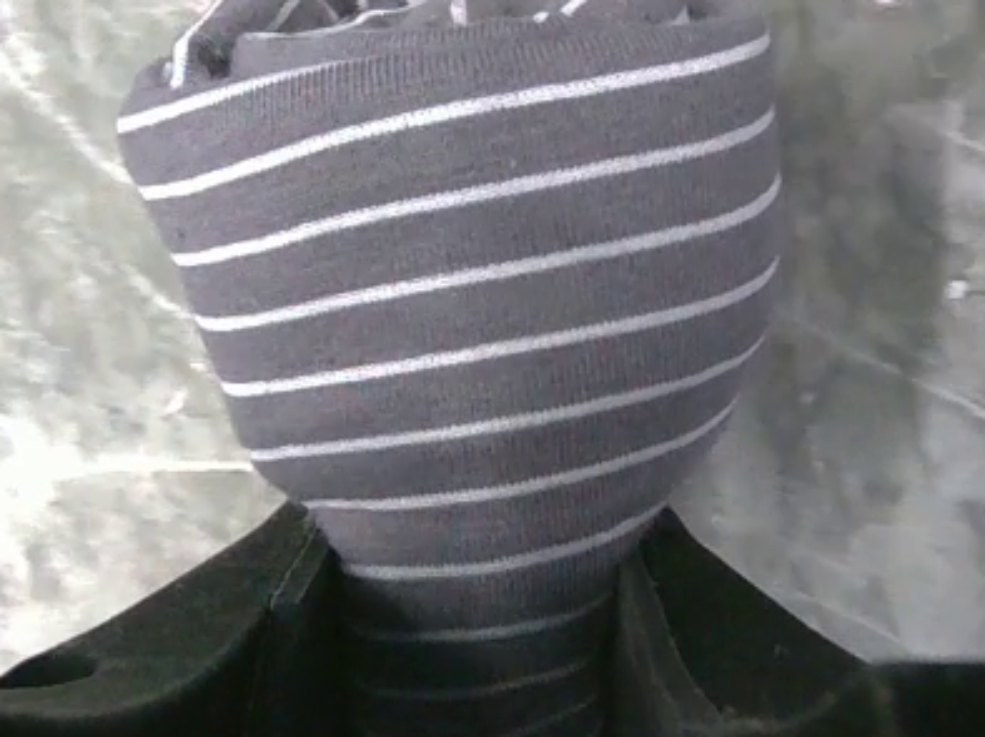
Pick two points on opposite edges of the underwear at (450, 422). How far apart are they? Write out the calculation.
Actual size ≈ 4.8 cm
Endpoints: (277, 488), (767, 302)
Apparent size = √((767 − 277)² + (488 − 302)²) = 524 px
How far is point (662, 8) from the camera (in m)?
0.097
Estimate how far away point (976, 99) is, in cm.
12.5
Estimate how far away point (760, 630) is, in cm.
8.5
